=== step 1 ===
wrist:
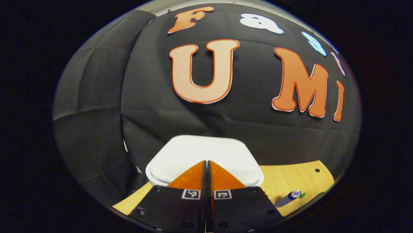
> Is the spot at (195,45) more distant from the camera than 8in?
Yes
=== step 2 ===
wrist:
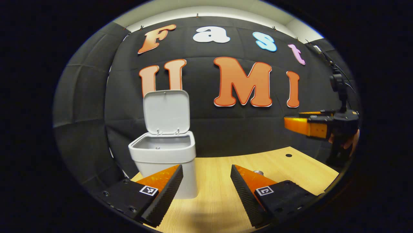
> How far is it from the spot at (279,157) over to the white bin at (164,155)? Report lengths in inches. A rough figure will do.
28in
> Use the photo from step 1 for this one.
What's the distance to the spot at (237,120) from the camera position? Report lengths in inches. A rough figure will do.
18in
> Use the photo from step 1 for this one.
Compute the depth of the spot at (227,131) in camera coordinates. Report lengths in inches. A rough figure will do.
19in
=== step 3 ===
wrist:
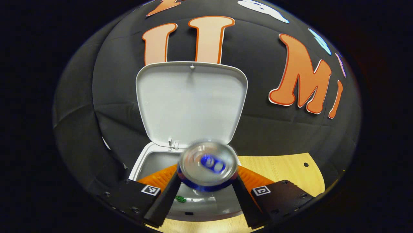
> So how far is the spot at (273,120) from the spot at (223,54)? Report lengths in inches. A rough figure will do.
13in
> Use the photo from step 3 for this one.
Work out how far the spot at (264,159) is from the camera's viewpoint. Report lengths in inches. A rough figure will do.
19in
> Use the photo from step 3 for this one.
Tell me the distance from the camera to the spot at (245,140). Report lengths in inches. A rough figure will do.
17in
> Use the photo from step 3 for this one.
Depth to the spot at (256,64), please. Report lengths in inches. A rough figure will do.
10in
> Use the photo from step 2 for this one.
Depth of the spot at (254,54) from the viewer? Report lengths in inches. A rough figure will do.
20in
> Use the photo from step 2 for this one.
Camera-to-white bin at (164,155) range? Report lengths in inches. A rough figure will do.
11in
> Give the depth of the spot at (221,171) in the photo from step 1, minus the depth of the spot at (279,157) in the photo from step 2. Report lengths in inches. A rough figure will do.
-17in
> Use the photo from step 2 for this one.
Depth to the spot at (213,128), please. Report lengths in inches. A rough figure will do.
25in
